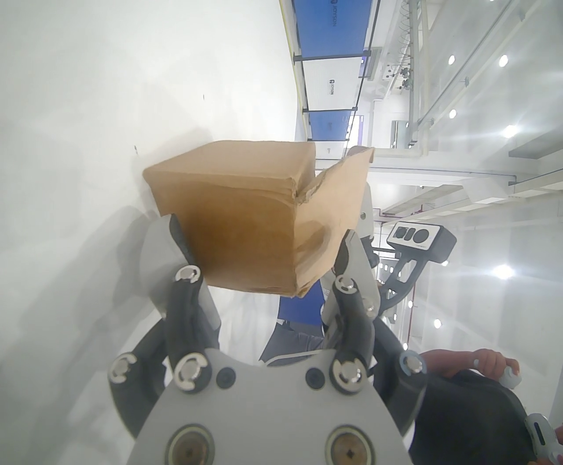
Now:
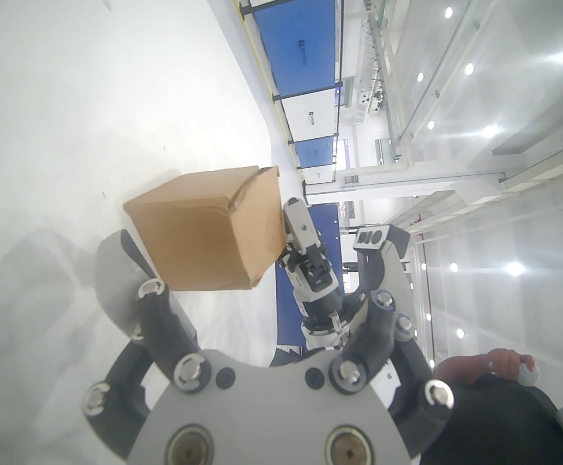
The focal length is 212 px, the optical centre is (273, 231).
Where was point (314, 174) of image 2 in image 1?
[324, 148]
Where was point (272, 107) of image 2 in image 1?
[292, 68]
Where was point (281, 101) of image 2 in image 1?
[302, 63]
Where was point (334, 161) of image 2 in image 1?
[347, 137]
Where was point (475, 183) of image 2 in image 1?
[484, 182]
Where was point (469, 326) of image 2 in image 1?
[446, 318]
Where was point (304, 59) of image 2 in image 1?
[333, 18]
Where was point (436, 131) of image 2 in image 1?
[456, 121]
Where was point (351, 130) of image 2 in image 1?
[369, 106]
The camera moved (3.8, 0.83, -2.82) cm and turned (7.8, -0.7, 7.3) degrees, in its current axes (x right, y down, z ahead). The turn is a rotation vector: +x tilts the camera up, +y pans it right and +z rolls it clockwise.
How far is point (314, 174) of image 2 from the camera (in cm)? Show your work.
Match in image 1: (324, 148)
Lens distortion: small
With the camera's turn undone = (324, 148) rotated by (-7.8, 0.7, -7.3) degrees = (316, 174)
Disparity in x = 316 - 314 = 2 px, too small to triangulate
Estimated depth ≈ 585.8 cm
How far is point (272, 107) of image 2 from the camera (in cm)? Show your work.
Match in image 1: (292, 68)
Lens distortion: too large to triangulate
Estimated depth ≈ 348.5 cm
